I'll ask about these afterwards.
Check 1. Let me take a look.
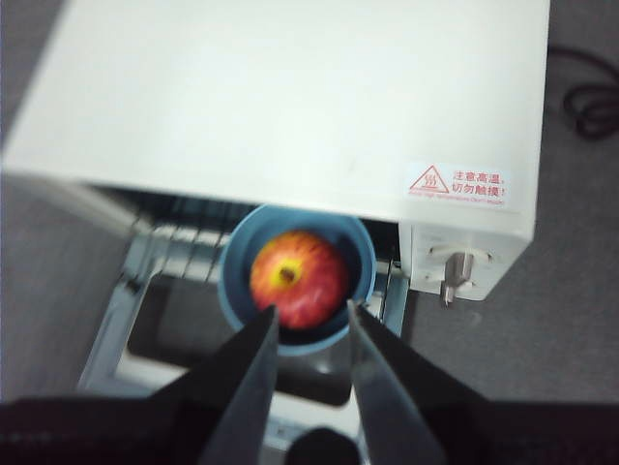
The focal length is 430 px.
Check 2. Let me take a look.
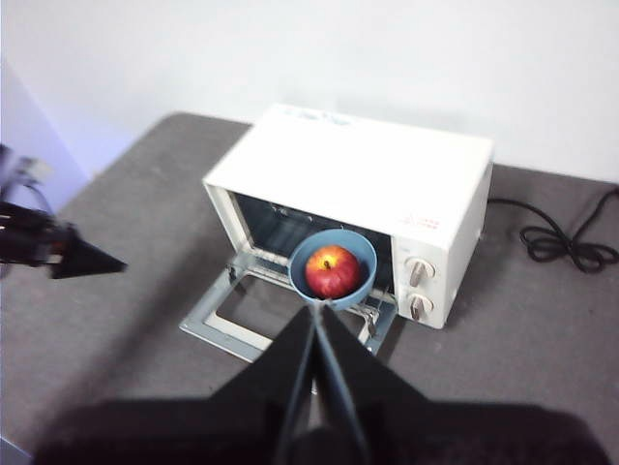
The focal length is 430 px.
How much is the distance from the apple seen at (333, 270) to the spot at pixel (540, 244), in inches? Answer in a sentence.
It comes to 14.3 inches.
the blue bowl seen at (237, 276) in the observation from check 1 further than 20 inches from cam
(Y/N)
N
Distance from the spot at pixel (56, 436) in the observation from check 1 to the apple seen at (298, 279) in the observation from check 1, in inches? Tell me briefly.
~10.0 inches
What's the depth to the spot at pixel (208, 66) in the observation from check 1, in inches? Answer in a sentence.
The depth is 11.8 inches.
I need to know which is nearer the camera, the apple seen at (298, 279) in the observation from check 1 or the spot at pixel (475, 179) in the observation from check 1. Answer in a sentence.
The spot at pixel (475, 179) in the observation from check 1 sits closer.
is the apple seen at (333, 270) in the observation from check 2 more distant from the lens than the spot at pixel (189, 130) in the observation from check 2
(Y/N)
N
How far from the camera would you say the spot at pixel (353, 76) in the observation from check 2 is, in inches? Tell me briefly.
Somewhere near 33.1 inches.
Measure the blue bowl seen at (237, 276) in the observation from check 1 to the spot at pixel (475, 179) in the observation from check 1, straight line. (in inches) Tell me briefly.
Close to 7.4 inches.
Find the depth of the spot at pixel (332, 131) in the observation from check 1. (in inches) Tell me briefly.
Estimated at 10.5 inches.
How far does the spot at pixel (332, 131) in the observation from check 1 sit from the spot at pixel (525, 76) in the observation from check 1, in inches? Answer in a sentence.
That's roughly 4.6 inches.
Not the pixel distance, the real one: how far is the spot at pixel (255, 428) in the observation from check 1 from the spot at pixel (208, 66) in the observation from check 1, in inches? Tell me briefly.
Best guess: 10.3 inches.
